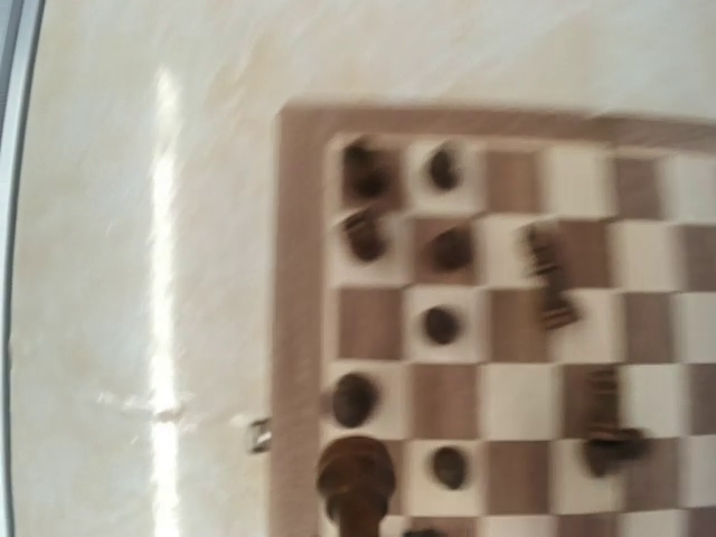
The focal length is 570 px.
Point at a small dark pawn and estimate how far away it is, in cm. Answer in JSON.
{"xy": [451, 246], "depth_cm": 22.6}
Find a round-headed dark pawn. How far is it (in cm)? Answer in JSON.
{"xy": [354, 399], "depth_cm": 17.1}
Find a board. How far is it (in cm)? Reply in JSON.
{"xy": [624, 185], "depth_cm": 23.5}
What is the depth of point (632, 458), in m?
0.214
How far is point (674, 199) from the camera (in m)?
0.234
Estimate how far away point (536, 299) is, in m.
0.227
